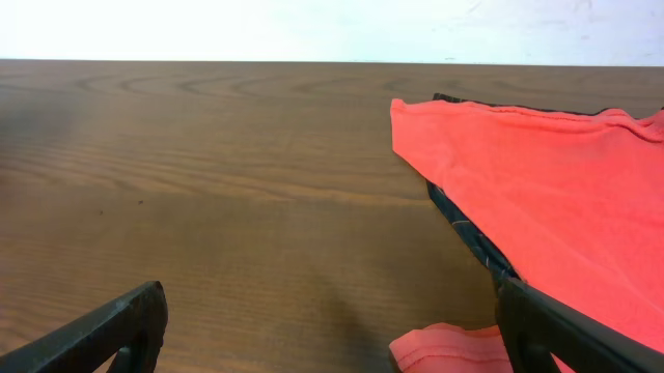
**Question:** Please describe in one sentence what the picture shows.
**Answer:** The picture shows a coral-red cloth with dark fabric beneath it lying on the right side of a brown wooden table, with two black gripper fingers at the lower edge and a pale background behind.

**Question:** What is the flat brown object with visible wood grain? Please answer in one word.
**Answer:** Table

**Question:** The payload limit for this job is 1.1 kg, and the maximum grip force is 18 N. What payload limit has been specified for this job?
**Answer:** The limit is 1.1 kg.

**Question:** Determine the distance from the table at column 209, row 124 to the surface at column 658, row 229. (Unit: mm) Answer in JSON.
**Answer:** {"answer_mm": 484}

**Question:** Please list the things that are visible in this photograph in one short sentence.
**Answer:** A wooden table, a coral-red cloth, some dark fabric beneath it and two black gripper fingers are visible.

